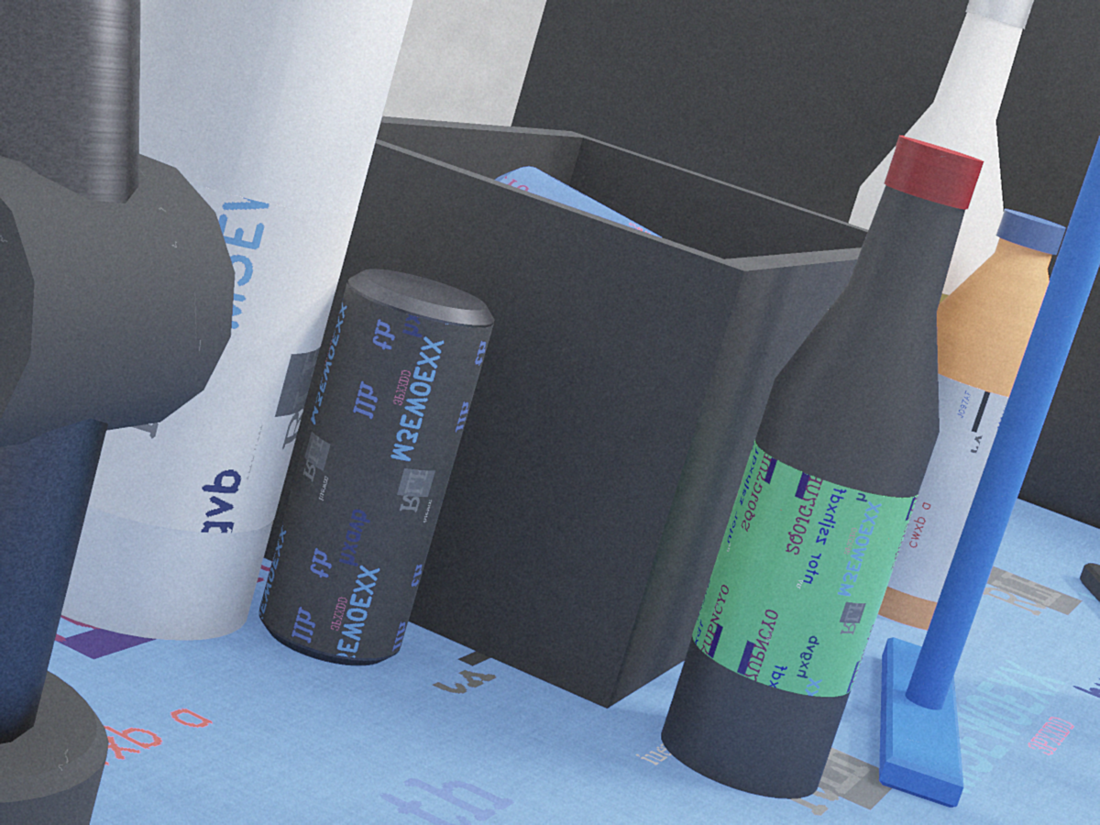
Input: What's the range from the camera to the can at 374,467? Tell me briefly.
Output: Roughly 27.4 inches.
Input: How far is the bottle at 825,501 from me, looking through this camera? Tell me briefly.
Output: Approximately 27.1 inches.
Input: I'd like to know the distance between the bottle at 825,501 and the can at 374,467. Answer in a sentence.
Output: It comes to 6.1 inches.
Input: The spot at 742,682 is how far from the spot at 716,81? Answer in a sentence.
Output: It comes to 30.8 inches.
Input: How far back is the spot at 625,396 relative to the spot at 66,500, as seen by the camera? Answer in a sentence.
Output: Depth difference is 9.5 inches.
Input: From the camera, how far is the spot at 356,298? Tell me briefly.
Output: Looks like 27.3 inches.
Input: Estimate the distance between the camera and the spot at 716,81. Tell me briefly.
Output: Estimated at 55.7 inches.
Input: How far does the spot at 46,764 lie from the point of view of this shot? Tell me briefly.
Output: 19.8 inches or so.
